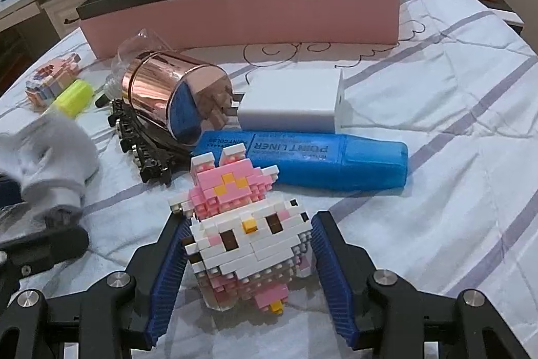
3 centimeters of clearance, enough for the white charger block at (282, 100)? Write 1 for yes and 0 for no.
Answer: 0
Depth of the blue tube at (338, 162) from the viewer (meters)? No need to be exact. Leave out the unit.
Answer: 0.13
